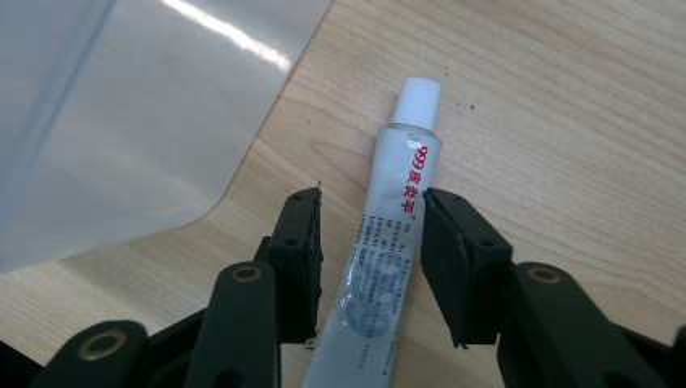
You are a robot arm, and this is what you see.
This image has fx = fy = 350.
Q1. What's the distance from my viewpoint to the surface at (196, 41)?
[A] 54 millimeters
[B] 213 millimeters
[C] 86 millimeters
[D] 135 millimeters
A1. [D]

Q2. Based on this photo, what's the distance between the surface at (402, 320) and the white plastic ointment tube at (387, 235)?
[A] 102 millimeters
[B] 52 millimeters
[C] 13 millimeters
[D] 26 millimeters
A2. [B]

Q3. How far from the surface at (531, 196) is the surface at (196, 41)?
[A] 64 millimeters
[B] 140 millimeters
[C] 13 millimeters
[D] 29 millimeters
A3. [B]

Q4. How far back from the lens is the white plastic ointment tube at (387, 235)?
[A] 97 millimeters
[B] 67 millimeters
A4. [A]

Q5. distance camera the surface at (403, 44)
[A] 30 millimeters
[B] 130 millimeters
[C] 63 millimeters
[D] 15 millimeters
A5. [B]

Q6. Estimate the true distance between the surface at (356, 225) and the surface at (172, 177).
[A] 283 millimeters
[B] 182 millimeters
[C] 117 millimeters
[D] 75 millimeters
A6. [D]

Q7. the depth at the surface at (531, 196)?
[A] 128 millimeters
[B] 536 millimeters
[C] 1095 millimeters
[D] 262 millimeters
A7. [A]

